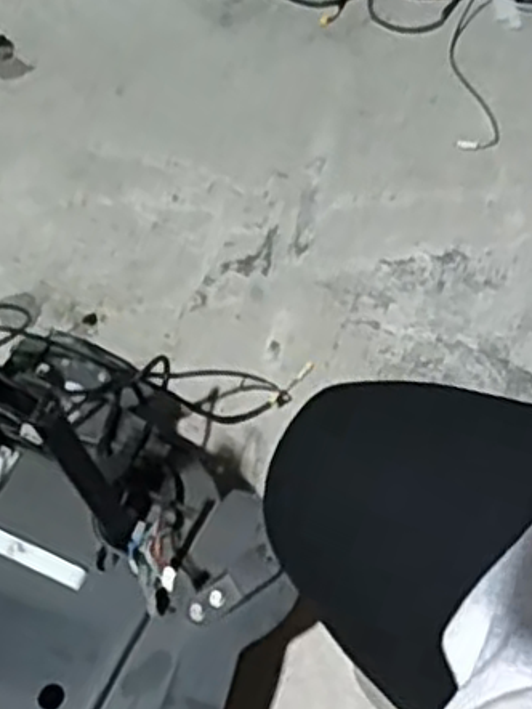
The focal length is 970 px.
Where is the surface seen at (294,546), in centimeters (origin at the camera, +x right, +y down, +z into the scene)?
(1.5, 9.7, 49.7)

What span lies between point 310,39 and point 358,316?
1.331ft

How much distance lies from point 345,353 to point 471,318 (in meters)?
0.150

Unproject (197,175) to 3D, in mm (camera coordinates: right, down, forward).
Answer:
(-82, -223, 1215)

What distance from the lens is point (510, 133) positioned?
1.164 m

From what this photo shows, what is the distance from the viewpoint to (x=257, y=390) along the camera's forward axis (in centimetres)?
105.8

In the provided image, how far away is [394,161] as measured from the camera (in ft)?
3.866

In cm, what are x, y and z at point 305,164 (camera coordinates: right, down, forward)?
(5.0, -23.6, 119.7)

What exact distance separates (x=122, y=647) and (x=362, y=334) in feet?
1.488

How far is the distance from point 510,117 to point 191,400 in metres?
0.524

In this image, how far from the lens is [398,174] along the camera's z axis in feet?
3.859

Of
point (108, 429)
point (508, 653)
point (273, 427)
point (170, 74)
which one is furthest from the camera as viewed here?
point (170, 74)

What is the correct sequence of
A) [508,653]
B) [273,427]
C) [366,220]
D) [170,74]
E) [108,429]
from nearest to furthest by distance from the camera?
[508,653]
[108,429]
[273,427]
[366,220]
[170,74]

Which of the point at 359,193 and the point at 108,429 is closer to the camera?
the point at 108,429

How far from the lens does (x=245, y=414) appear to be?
1.056m

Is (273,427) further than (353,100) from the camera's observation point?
No

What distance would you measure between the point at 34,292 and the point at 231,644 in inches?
21.50

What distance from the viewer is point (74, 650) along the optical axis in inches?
31.67

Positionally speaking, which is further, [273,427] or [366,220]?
[366,220]

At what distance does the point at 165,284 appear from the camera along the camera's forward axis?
1.139 meters

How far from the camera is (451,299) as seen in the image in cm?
109.9

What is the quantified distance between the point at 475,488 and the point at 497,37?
910 mm

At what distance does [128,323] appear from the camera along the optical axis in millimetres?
1136
